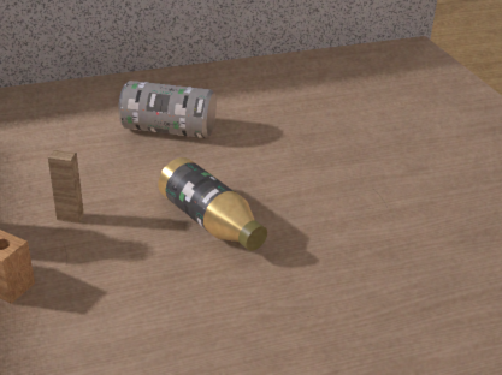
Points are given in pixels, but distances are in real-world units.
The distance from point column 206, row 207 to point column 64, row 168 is 161 millimeters.
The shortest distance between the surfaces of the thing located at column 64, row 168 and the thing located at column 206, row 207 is 89 millimeters.
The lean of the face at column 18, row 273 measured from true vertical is 0 degrees.
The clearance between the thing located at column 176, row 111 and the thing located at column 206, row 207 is 93 millimeters.
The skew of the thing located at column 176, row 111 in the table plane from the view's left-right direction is 11 degrees.
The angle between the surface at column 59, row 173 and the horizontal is 90 degrees.
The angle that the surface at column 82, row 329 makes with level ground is 0 degrees.
